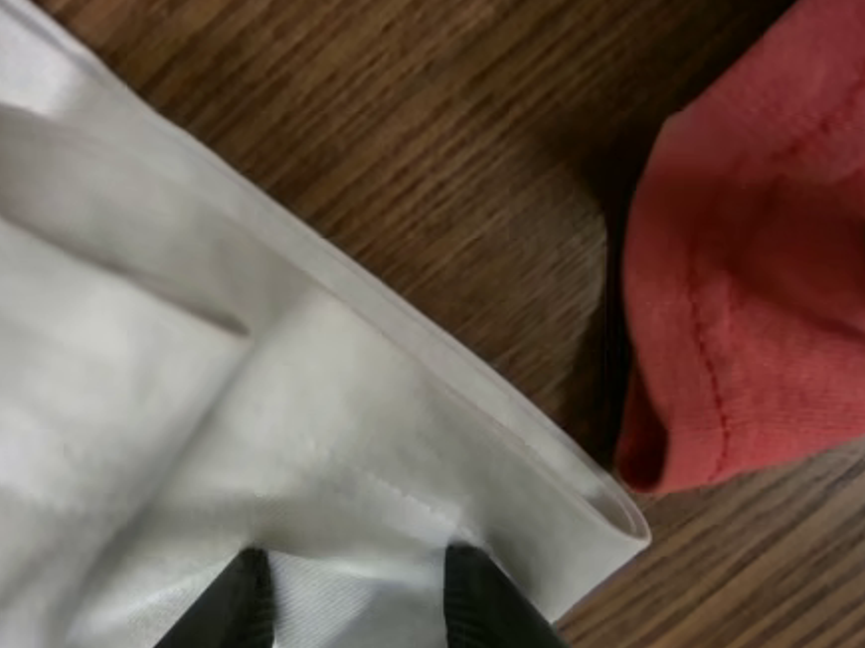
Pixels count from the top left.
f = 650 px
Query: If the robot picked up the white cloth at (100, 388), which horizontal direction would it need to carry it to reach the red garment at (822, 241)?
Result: Right.
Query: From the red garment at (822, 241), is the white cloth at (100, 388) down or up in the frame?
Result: Down.
